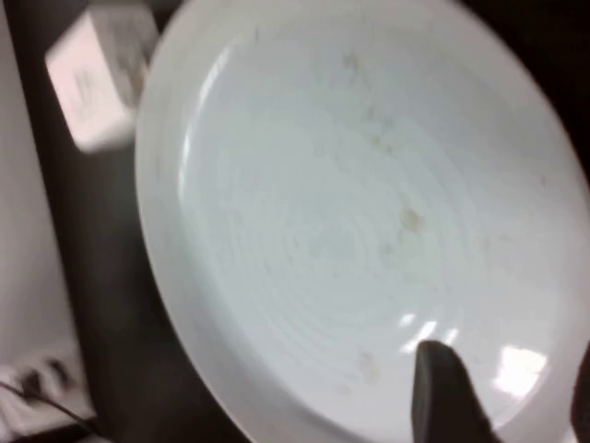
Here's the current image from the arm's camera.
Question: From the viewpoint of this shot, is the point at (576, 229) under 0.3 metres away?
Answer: yep

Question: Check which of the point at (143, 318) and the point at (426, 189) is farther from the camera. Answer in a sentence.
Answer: Ranking the point at (143, 318) and the point at (426, 189) by depth, the farther comes out as the point at (143, 318).

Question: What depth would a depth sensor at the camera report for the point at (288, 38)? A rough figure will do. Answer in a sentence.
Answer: The camera is separated from the point at (288, 38) by 0.18 metres.

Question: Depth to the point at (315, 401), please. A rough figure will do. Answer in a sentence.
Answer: The point at (315, 401) sits 0.22 metres from the camera.

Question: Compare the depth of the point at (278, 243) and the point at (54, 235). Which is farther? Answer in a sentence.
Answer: Of the pair the point at (278, 243) and the point at (54, 235), the one farther out is the point at (54, 235).

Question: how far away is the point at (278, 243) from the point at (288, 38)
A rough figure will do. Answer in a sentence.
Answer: Measured point to point, the point at (288, 38) and the point at (278, 243) are 0.07 metres apart.

